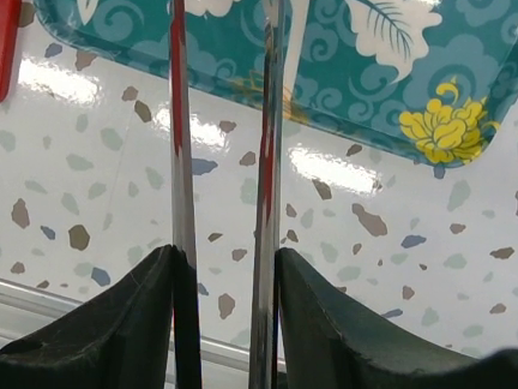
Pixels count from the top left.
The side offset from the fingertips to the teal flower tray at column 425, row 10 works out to 10.7 cm right.
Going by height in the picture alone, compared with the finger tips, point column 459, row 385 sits lower.
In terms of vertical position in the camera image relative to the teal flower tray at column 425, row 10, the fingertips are further down.
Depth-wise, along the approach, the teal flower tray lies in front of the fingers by 16.2 cm.
